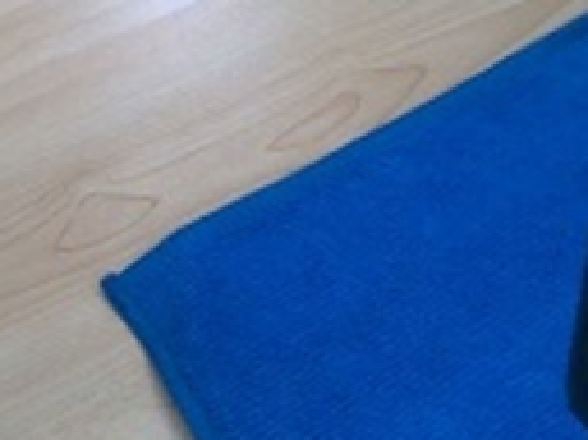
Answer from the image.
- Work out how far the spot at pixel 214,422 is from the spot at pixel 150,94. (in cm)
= 10.7
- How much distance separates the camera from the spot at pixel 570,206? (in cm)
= 25.6
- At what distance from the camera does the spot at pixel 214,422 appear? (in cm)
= 20.0
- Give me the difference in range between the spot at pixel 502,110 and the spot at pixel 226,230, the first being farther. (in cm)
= 4.2
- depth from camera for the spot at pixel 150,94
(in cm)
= 26.1
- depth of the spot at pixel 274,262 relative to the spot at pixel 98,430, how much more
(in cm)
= 3.3
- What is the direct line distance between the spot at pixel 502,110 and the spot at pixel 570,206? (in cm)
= 3.7
